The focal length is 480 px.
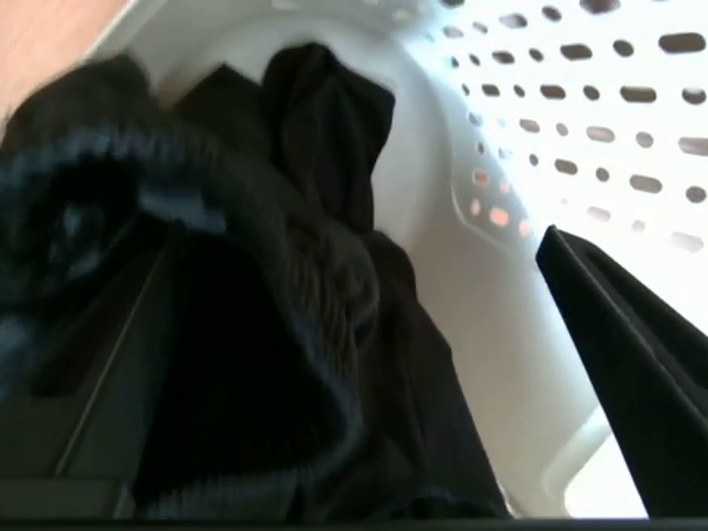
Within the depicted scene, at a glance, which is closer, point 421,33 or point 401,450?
point 401,450

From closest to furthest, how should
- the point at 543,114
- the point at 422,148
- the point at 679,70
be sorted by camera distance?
1. the point at 679,70
2. the point at 543,114
3. the point at 422,148

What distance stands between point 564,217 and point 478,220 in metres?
0.087

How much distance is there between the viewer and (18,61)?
14.98 inches

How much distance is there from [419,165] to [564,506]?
0.337 m

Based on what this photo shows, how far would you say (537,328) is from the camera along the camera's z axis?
42.5 centimetres

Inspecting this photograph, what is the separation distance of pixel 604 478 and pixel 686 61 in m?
0.280

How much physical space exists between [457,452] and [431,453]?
2.2 cm

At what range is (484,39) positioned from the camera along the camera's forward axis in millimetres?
411

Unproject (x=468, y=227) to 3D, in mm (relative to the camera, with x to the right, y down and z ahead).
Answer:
(119, -39, 507)

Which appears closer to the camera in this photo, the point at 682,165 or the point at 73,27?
the point at 682,165

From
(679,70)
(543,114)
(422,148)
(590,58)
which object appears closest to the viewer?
(679,70)

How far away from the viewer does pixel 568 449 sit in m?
0.362

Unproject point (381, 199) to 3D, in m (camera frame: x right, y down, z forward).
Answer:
(0.028, -0.068, 0.506)

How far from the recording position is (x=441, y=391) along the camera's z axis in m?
0.345

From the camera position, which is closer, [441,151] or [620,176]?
[620,176]

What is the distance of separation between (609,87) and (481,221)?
0.585 ft

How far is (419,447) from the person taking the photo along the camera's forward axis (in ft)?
1.091

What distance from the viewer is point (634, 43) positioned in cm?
31.5

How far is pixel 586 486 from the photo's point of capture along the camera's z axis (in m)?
0.345

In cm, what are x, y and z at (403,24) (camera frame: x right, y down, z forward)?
(4.5, -22.0, 44.0)

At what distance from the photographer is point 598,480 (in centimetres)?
34.7

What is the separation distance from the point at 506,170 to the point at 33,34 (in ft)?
1.433
